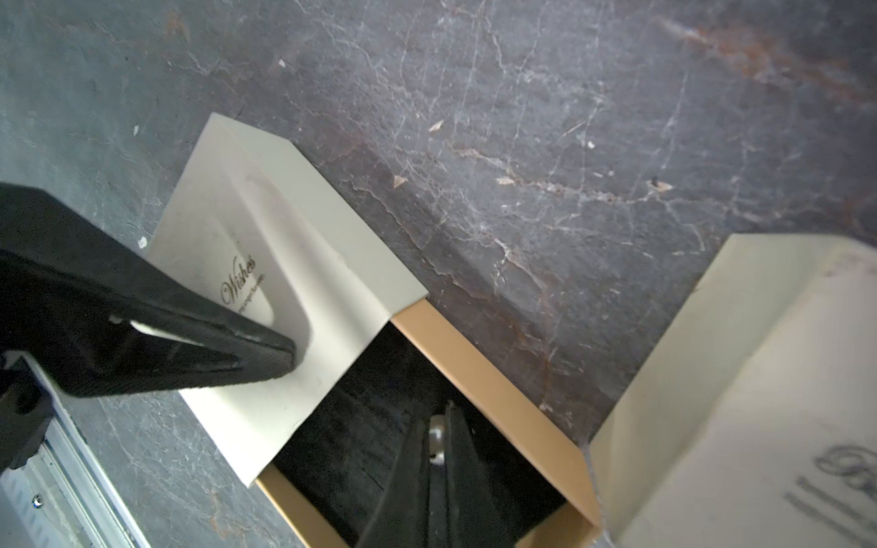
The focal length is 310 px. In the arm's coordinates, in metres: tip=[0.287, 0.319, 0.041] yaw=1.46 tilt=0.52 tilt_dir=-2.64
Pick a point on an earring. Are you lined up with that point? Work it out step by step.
Earring: at (438, 441)
Going straight down, the gripper lands at: (433, 440)
Gap right in the image: about 0.004 m
Gap up in the image: about 0.004 m
Image right, in the arm's axes = (cos(yaw), sin(yaw)) = (cos(1.46), sin(1.46)) = (0.111, 0.994)
Image up, in the arm's axes = (-sin(yaw), cos(yaw)) = (-0.994, 0.111)
Move = gap right * image right + gap up * image up = 0.004 * (0.111, 0.994) + 0.004 * (-0.994, 0.111) = (-0.004, 0.004) m
New position = tip + move = (0.287, 0.319) + (-0.004, 0.004) = (0.283, 0.323) m
Distance to move = sqrt((-0.004)^2 + 0.004^2) = 0.006 m
Lined up (within 0.02 m)? 0.006 < 0.02, so yes
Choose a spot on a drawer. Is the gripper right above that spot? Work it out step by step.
Drawer: at (478, 370)
Going straight down, the gripper lands at: (433, 440)
Gap right in the image: about 0.011 m
Gap up in the image: about 0.017 m
Image right, in the arm's axes = (cos(yaw), sin(yaw)) = (cos(1.46), sin(1.46)) = (0.111, 0.994)
Image up, in the arm's axes = (-sin(yaw), cos(yaw)) = (-0.994, 0.111)
Move = gap right * image right + gap up * image up = 0.011 * (0.111, 0.994) + 0.017 * (-0.994, 0.111) = (-0.016, 0.013) m
New position = tip + move = (0.287, 0.319) + (-0.016, 0.013) = (0.271, 0.332) m
Distance to move = sqrt((-0.016)^2 + 0.013^2) = 0.021 m
Lined up (within 0.02 m)? 0.021 >= 0.02, so no
